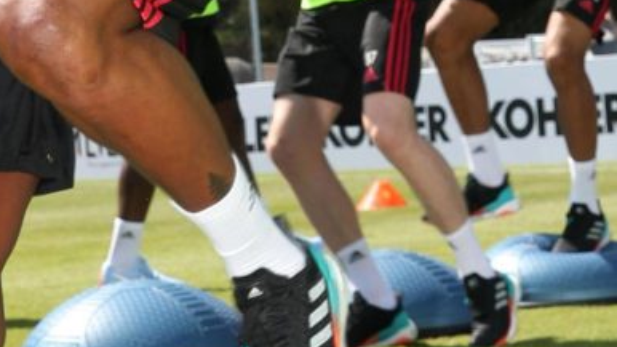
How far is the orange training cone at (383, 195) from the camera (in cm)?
1514.1
